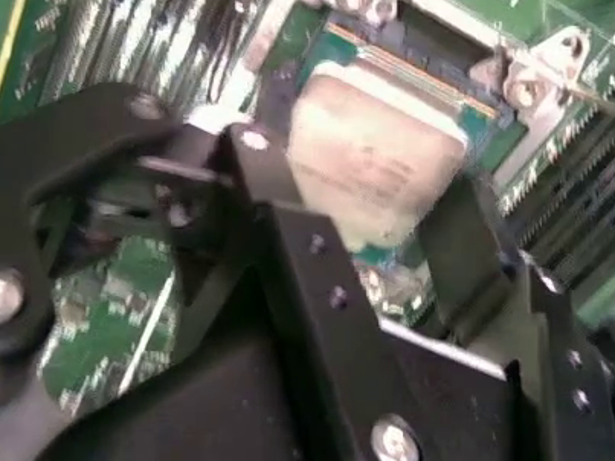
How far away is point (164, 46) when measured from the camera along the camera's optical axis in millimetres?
138

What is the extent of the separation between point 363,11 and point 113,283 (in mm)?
110

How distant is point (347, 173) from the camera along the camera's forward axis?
145 mm

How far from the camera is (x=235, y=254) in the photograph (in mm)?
98

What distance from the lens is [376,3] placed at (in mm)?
129

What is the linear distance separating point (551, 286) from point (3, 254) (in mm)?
94

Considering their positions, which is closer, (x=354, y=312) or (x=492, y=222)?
(x=354, y=312)

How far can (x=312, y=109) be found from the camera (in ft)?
0.447

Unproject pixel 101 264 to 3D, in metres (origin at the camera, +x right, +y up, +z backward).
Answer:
(-0.060, -0.010, -0.181)

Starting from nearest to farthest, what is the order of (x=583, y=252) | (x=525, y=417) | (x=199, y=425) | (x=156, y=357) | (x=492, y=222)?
(x=199, y=425) → (x=525, y=417) → (x=492, y=222) → (x=583, y=252) → (x=156, y=357)

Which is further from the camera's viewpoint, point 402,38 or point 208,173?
point 402,38

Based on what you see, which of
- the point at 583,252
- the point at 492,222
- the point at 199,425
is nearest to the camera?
the point at 199,425

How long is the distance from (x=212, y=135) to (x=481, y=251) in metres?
0.060

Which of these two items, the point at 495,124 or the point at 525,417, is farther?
the point at 495,124

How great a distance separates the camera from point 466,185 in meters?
0.139

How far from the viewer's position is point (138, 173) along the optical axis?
10.0 cm

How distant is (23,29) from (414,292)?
0.122 metres

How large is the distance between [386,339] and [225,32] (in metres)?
0.088

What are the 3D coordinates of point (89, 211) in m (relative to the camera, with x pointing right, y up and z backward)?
(-0.036, 0.003, -0.101)

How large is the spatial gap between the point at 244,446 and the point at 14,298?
2.9cm

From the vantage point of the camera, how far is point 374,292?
176 millimetres

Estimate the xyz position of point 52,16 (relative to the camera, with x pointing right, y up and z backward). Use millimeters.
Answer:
(-52, 44, -121)

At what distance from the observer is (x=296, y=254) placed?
83 mm
